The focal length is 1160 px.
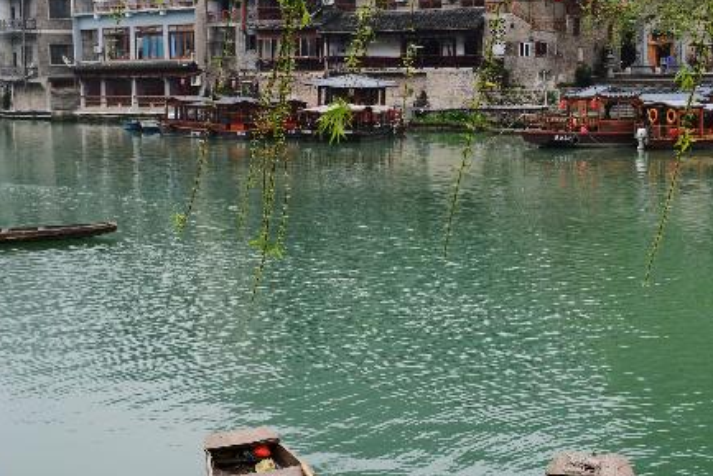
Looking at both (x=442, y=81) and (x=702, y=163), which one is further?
(x=442, y=81)

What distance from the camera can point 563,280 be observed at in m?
26.6

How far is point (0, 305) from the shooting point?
25931 millimetres

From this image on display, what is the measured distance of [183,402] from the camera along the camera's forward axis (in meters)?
18.8

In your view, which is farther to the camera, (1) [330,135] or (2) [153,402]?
(2) [153,402]

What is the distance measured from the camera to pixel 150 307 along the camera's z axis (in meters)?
25.1

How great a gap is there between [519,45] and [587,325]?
47.5 m

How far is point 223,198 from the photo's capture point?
41.6m

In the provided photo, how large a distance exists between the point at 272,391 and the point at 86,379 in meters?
3.42

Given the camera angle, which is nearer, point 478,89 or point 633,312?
point 478,89

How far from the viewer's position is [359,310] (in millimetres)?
24340

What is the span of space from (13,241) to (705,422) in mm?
21940

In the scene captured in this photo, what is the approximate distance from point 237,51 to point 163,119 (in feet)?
25.3

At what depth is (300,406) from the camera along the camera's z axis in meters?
18.3

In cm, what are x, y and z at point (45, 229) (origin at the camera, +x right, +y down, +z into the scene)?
(-874, -23, 3337)

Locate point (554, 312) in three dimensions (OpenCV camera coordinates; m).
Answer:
(4.07, 1.53, 23.64)

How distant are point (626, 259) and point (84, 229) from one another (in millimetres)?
15246

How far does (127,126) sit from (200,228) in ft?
127

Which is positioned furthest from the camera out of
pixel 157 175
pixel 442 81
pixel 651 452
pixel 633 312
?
pixel 442 81

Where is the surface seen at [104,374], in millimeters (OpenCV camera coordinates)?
(-4353, 2371, 20468)

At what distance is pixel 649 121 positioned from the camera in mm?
57873

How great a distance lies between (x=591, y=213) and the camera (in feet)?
120

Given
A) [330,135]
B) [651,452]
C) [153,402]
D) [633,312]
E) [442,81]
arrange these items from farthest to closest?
1. [442,81]
2. [633,312]
3. [153,402]
4. [651,452]
5. [330,135]
